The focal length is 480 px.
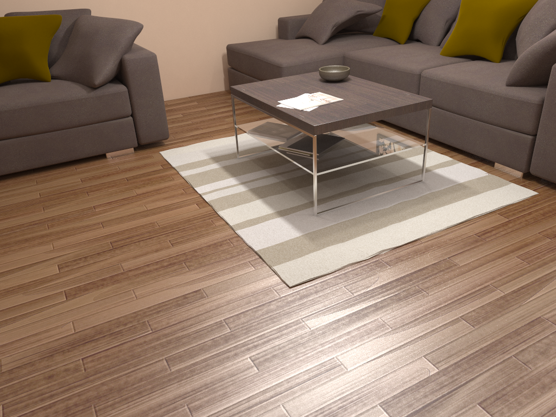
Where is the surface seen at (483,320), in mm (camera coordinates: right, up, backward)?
(854, -464, -2001)

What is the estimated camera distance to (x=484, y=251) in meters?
2.45

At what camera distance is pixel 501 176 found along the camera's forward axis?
3218 millimetres

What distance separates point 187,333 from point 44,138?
2276 millimetres

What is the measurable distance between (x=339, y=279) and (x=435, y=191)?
1.12m

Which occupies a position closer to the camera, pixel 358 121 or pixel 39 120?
pixel 358 121

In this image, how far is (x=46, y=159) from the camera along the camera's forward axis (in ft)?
11.8

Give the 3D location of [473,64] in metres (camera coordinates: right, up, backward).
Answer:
(1.50, 1.10, -3.68)

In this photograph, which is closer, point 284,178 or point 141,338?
point 141,338

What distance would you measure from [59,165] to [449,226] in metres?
2.90

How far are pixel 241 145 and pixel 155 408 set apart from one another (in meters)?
2.57

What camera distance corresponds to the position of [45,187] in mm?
3405

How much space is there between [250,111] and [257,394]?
3.52 m

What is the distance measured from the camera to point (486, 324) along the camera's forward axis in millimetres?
1977

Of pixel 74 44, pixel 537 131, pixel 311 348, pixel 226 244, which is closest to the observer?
pixel 311 348

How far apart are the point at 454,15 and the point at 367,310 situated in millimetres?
3464

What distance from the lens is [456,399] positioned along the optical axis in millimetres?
1655

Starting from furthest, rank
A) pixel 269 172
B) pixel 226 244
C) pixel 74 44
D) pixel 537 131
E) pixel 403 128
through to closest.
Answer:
pixel 403 128, pixel 74 44, pixel 269 172, pixel 537 131, pixel 226 244

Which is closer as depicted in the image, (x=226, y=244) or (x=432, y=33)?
(x=226, y=244)

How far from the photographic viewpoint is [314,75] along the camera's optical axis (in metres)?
3.64

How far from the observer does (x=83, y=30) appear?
12.3ft

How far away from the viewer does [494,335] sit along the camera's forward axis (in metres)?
1.92

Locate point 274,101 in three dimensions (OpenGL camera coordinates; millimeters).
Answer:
(-22, 678, -3044)
